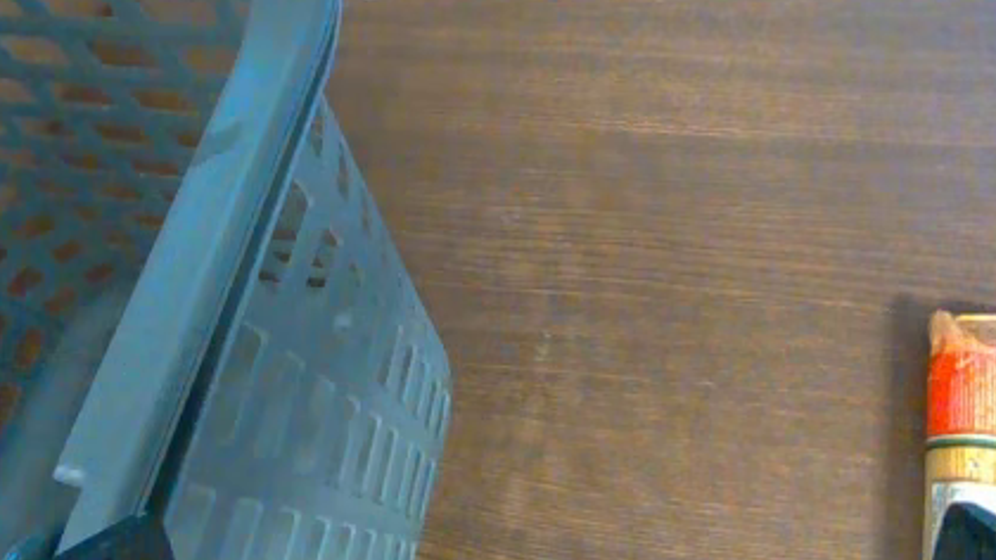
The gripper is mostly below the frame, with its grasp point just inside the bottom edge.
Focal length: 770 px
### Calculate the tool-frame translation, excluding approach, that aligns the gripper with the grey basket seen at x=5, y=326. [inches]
11.6 in left; 5.1 in down.

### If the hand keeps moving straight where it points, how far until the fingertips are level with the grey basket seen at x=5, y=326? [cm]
28.2 cm.

